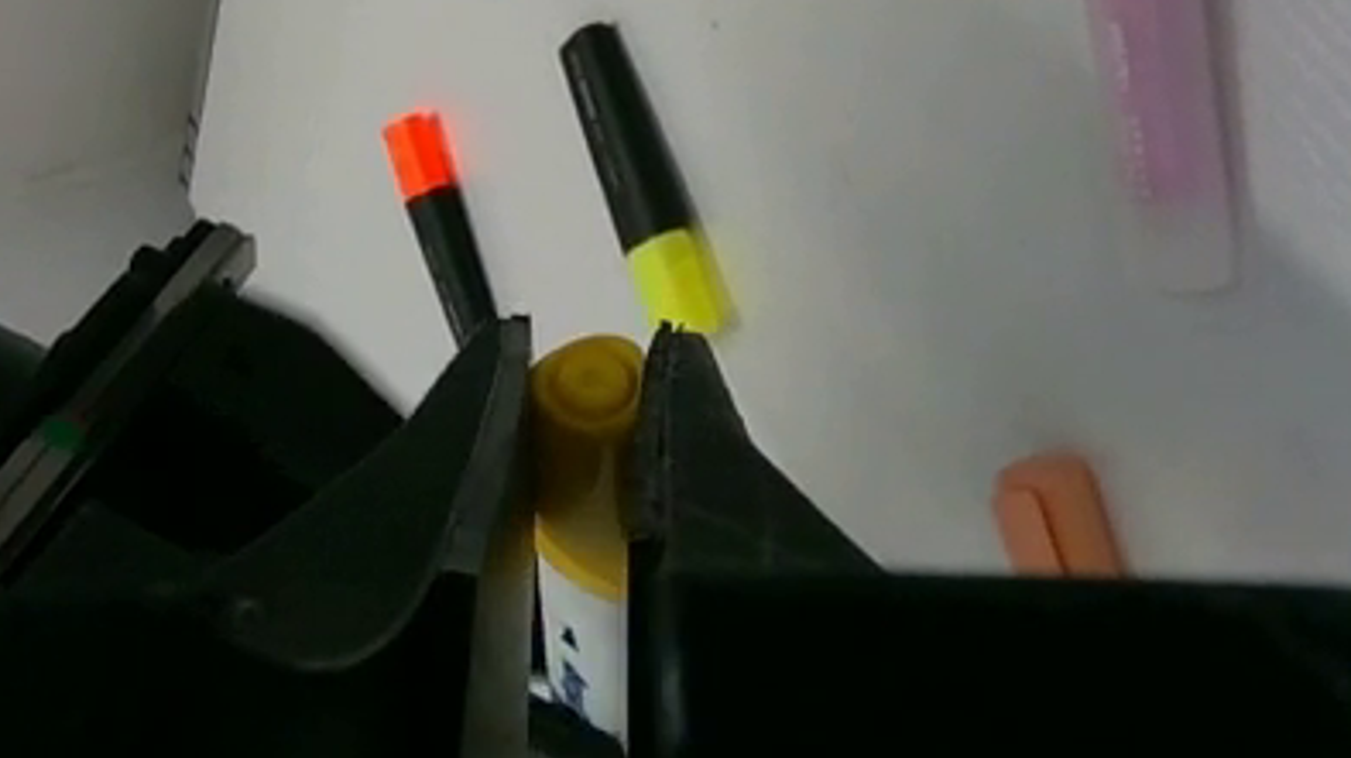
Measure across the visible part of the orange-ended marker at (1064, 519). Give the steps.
Physical size ≈ 2.4 cm
Endpoints: (1004, 539), (1101, 507)
Apparent size = √((1101 − 1004)² + (539 − 507)²) = 102 px
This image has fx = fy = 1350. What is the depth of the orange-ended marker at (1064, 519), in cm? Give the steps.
Distance from the camera = focal length × physical size / apparent size = 1350 × 2.4 / 102 = 31.8 cm
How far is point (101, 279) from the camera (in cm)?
86.8
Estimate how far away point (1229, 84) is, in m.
0.26
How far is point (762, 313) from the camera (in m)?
0.40
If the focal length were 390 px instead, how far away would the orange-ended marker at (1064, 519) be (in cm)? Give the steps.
Distance from the camera = focal length × physical size / apparent size = 390 × 2.4 / 102 = 9.2 cm
